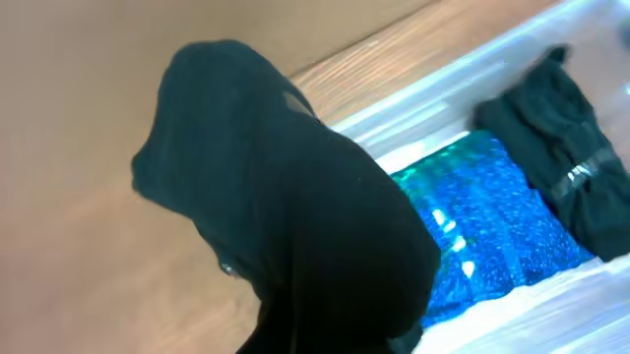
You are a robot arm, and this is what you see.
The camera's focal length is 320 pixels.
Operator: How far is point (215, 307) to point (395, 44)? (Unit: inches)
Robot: approx. 17.6 inches
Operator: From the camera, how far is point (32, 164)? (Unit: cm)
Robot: approx. 41.6 centimeters
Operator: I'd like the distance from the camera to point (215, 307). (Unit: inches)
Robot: approx. 16.7 inches
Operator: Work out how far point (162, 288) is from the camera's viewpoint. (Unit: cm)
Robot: approx. 44.2 centimeters
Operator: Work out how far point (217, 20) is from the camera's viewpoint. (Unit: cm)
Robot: approx. 34.4 centimeters
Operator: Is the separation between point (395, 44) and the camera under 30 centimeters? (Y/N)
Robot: N
